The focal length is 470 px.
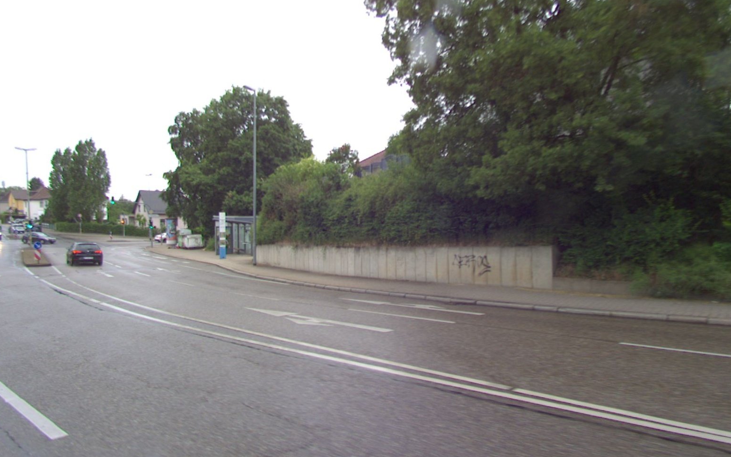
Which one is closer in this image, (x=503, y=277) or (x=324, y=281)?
(x=503, y=277)

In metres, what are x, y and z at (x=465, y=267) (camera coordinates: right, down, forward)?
(3.26, 1.23, 15.46)

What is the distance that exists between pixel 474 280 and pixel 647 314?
586 cm

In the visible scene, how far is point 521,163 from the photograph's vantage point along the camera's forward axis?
11.9 metres

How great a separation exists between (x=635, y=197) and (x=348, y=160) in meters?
15.9

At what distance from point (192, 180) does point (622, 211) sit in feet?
145

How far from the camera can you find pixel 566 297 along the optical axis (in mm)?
12156

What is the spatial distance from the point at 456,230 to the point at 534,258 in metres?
2.77

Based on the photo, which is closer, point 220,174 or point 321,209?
point 321,209

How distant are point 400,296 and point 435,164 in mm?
4178

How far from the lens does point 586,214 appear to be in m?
14.4

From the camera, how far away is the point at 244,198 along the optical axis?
47386 mm

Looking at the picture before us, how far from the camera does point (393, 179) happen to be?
1933 cm

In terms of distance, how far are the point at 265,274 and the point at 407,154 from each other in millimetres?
9150

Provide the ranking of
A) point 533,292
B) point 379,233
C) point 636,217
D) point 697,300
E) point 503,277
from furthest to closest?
point 379,233 → point 503,277 → point 533,292 → point 636,217 → point 697,300

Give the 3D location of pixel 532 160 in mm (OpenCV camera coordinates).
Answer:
(4228, -1671, 12119)

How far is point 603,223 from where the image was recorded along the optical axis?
44.7ft

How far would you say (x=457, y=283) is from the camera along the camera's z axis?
15.7 meters

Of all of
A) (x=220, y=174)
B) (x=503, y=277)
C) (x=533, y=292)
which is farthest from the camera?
(x=220, y=174)

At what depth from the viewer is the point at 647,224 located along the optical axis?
38.8ft

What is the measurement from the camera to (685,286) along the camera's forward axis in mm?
11121

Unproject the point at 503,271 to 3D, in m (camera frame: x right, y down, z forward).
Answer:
(4.20, 1.29, 14.48)

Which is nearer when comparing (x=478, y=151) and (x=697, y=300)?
(x=697, y=300)
